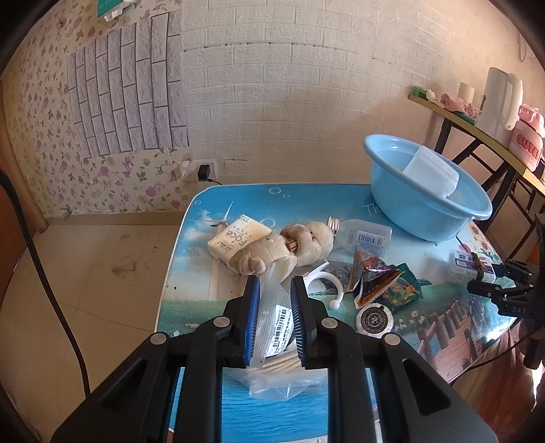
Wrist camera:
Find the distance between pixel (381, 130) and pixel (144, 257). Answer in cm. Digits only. 122.7
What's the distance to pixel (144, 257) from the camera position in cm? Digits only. 88.4
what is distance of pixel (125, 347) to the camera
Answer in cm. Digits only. 56.6
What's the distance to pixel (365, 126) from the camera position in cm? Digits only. 71.2
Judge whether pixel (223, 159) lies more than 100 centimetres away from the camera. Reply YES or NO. NO
